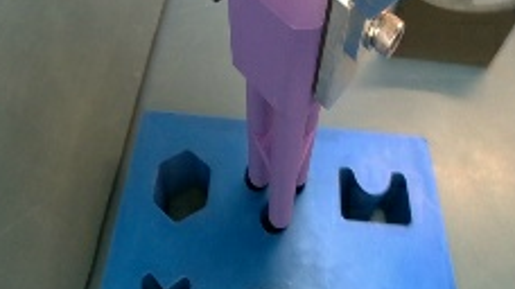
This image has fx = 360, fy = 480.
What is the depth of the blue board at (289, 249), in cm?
24.3
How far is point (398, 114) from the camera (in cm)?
35.0
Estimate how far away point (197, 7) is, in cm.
41.2
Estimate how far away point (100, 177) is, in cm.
29.6
